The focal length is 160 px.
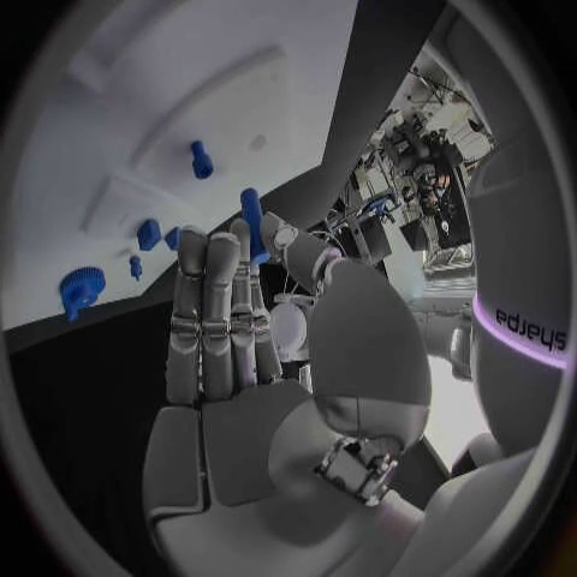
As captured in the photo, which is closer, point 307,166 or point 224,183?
point 224,183

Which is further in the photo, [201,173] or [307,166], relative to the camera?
[307,166]

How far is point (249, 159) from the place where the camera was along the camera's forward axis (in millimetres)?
133

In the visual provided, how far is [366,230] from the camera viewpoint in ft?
3.859

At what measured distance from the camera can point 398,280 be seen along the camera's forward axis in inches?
106.87

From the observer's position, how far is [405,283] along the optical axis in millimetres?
2702

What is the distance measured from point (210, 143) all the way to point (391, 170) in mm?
3127

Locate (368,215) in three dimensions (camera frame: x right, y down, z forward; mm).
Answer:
(697, -475, 1202)

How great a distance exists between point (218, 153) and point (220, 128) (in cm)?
2.2

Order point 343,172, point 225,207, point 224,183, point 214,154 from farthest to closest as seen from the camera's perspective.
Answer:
point 343,172, point 225,207, point 224,183, point 214,154

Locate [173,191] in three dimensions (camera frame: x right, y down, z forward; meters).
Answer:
(-0.094, -0.065, 0.110)

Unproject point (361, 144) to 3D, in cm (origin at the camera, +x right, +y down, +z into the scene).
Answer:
(11.8, -17.6, 19.9)

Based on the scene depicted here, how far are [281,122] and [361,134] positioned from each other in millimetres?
139

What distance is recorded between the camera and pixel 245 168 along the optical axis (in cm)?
14.2

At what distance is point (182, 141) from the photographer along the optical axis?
2.99 inches

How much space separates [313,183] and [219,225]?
0.170m

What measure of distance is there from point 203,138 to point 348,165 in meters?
0.259

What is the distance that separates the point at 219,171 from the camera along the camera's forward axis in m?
0.124

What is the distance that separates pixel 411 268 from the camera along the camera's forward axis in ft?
8.660

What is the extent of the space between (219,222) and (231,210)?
2.5cm

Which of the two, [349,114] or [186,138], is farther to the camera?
[349,114]

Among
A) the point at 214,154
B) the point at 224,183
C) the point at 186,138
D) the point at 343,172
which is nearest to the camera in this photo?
the point at 186,138

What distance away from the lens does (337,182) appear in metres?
0.309
